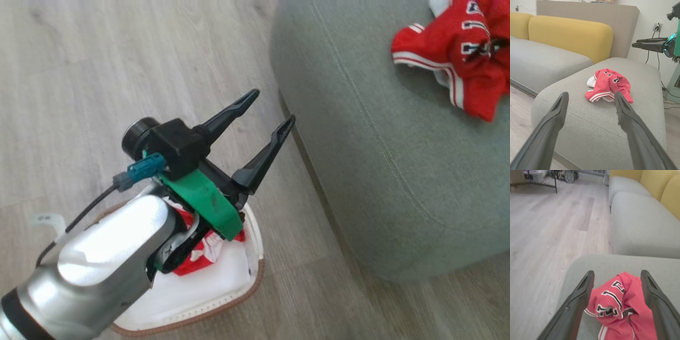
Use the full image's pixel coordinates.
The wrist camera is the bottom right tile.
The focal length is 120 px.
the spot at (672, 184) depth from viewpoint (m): 1.16
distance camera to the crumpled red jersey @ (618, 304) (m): 0.23
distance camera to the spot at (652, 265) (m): 0.48
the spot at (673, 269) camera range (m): 0.47
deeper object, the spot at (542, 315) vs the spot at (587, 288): spot at (542, 315)
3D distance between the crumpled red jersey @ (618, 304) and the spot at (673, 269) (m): 0.38
